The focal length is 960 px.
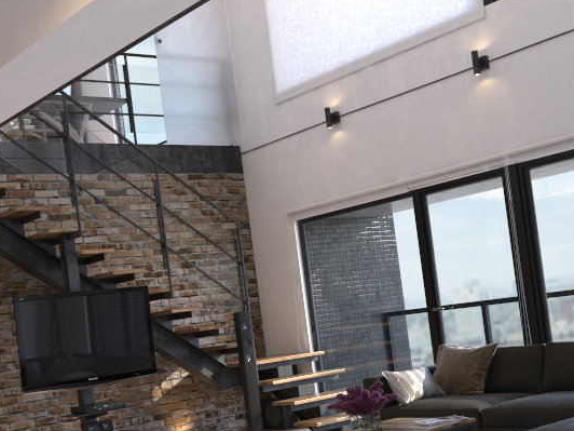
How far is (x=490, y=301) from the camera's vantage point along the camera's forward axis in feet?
25.5

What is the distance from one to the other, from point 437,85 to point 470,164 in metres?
0.76

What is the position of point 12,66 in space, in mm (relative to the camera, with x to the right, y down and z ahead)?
(-1102, -595, 3868)

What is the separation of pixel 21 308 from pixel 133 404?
196 cm

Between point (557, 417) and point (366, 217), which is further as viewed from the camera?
point (366, 217)

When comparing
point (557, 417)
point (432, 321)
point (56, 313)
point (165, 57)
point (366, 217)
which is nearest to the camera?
point (557, 417)

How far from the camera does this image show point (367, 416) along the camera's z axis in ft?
17.8

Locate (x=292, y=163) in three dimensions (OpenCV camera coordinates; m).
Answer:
(0.06, -0.50, 9.47)

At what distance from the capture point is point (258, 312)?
990 centimetres

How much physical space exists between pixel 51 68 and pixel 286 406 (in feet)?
18.0

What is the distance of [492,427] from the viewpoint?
616 centimetres

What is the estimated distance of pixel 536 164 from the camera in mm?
7398

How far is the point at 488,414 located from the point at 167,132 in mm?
4641

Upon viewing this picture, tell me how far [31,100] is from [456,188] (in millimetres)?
4430

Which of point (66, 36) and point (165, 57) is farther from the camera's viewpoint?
point (165, 57)

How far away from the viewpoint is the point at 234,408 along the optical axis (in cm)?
950

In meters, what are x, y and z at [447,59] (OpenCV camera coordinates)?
(1.30, -1.25, 7.96)

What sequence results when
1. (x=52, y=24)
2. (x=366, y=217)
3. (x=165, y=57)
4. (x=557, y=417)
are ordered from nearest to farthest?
(x=52, y=24) < (x=557, y=417) < (x=366, y=217) < (x=165, y=57)

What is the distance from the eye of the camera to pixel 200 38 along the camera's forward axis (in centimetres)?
993

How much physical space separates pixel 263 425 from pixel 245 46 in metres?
3.88

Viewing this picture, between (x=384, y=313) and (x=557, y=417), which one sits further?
(x=384, y=313)

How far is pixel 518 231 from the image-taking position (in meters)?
7.49

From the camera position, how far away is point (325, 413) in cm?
849
